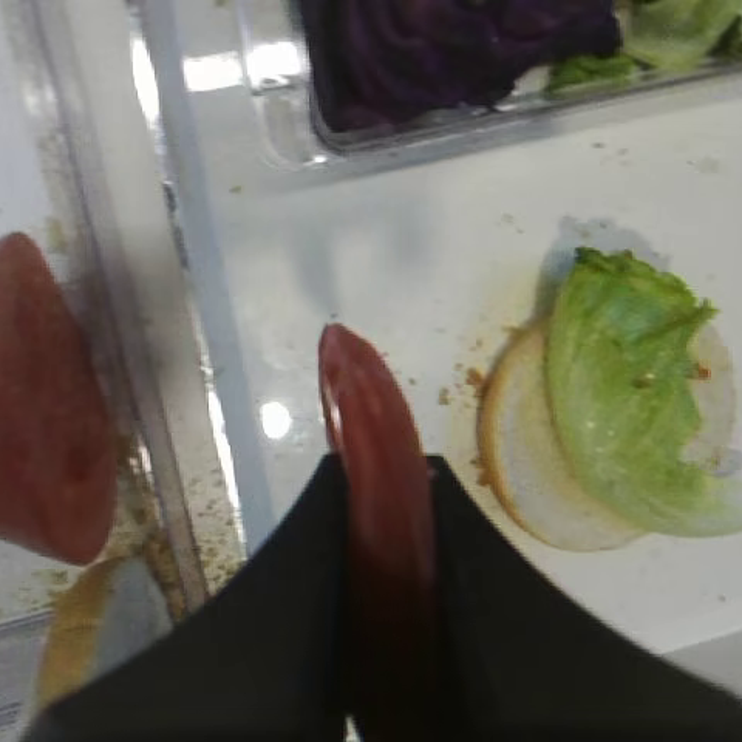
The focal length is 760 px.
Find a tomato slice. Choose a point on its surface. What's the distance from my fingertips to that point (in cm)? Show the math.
Where the fingertips would meet: pixel (385, 509), depth ~ 12.1 cm
Tomato slice: pixel (374, 441), depth ~ 9.7 cm
Ahead = object depth - fingertip depth = 9.7 - 12.1 = -2.4 cm
Right of the fingertips ~ -0.2 cm
Down from the fingertips ~ -1.4 cm
Straight-line distance = sqrt(ahead**2 + right**2 + down**2) = sqrt((-2.4)**2 + (-0.2)**2 + (-1.4)**2) = 2.8 cm
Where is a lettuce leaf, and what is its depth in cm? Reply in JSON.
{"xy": [626, 323], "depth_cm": 23.3}
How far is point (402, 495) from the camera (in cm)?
9.3
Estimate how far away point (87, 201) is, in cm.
22.5
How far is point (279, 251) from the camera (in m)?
0.236
